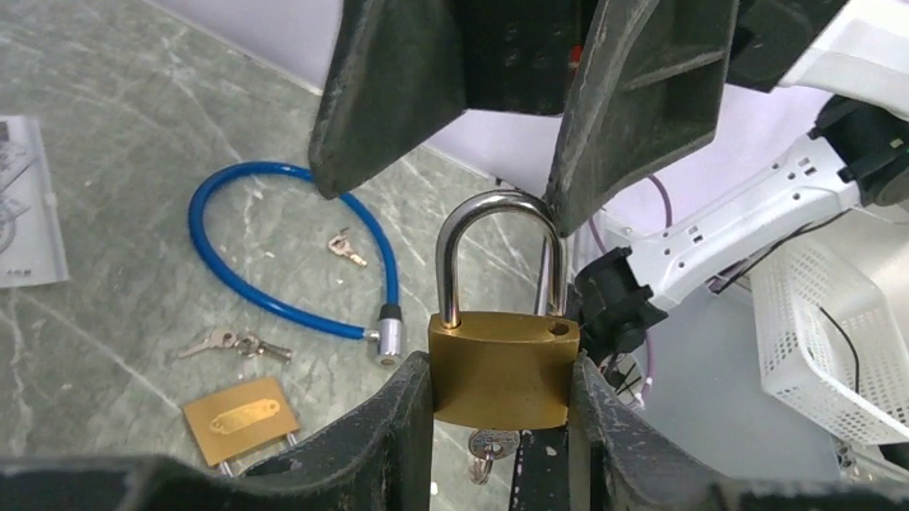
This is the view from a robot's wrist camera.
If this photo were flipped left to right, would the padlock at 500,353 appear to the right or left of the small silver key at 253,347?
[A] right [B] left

[B] left

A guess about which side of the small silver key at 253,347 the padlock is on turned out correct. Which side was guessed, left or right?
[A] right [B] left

[A] right

